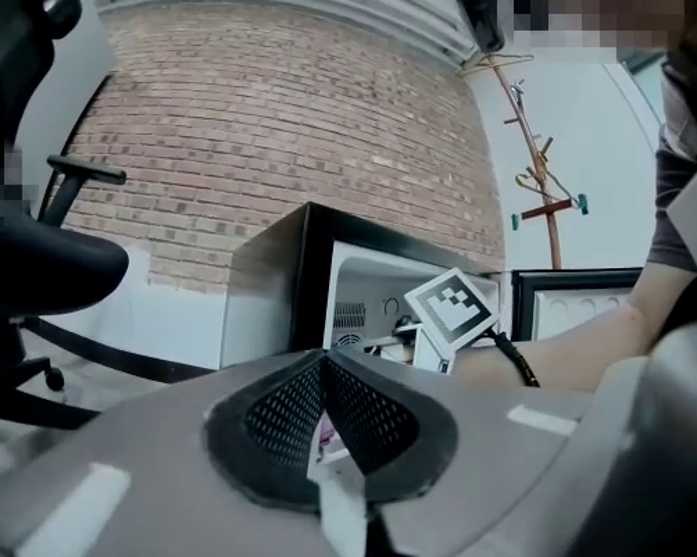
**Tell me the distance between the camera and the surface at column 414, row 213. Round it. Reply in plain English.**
Estimated at 100 centimetres.

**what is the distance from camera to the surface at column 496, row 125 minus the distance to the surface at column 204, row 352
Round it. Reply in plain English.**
61 centimetres more distance.

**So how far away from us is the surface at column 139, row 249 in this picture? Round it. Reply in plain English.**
Somewhere near 56 centimetres.

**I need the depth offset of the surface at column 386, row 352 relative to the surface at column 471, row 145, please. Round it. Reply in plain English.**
I'd say -105 centimetres.

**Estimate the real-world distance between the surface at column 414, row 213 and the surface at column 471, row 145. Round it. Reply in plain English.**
roughly 87 centimetres

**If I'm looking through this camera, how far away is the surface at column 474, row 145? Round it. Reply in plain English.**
The depth is 125 centimetres.

